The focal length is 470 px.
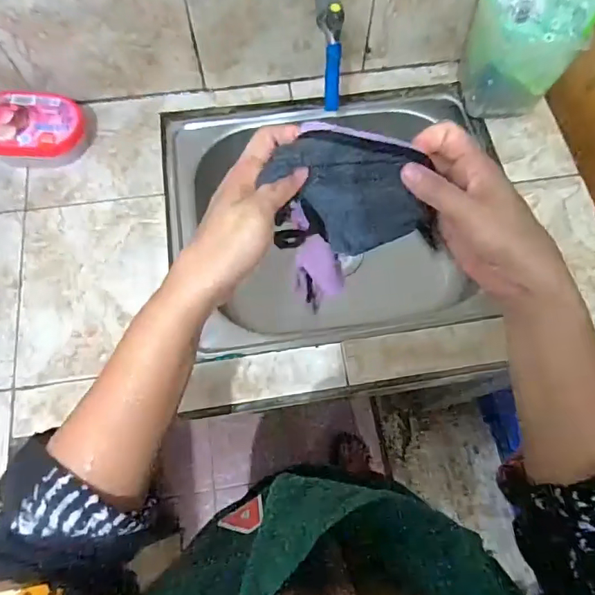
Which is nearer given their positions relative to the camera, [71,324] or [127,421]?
[127,421]

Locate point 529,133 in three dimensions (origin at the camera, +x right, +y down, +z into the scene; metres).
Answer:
(0.350, -0.247, 0.704)

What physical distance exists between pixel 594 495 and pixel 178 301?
29.7 centimetres

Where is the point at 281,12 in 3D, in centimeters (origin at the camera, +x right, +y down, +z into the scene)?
(-2.0, -37.5, 60.8)

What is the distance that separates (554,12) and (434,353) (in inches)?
18.69

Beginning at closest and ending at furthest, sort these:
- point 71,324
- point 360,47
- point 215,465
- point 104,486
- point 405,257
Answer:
point 104,486 → point 405,257 → point 71,324 → point 360,47 → point 215,465

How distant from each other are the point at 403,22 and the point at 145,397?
0.63m

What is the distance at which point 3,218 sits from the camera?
2.130ft

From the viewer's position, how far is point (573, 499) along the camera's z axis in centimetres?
31.7

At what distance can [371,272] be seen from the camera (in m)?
0.56

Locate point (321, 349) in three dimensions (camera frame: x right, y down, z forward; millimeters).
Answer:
(30, 64, 596)

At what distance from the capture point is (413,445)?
57.4 cm

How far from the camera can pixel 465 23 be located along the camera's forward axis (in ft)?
2.21

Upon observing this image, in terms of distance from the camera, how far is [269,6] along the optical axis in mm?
599

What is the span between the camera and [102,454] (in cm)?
30.6

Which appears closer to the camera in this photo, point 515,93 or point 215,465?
point 515,93

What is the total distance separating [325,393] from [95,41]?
1.823 feet

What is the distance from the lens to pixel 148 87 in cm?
70.5

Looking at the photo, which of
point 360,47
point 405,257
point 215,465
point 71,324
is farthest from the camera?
point 215,465

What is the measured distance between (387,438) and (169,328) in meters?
0.36

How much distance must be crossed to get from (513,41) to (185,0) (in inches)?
17.08

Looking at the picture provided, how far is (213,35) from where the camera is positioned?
0.64 meters

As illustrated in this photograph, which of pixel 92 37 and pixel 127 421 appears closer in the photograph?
pixel 127 421
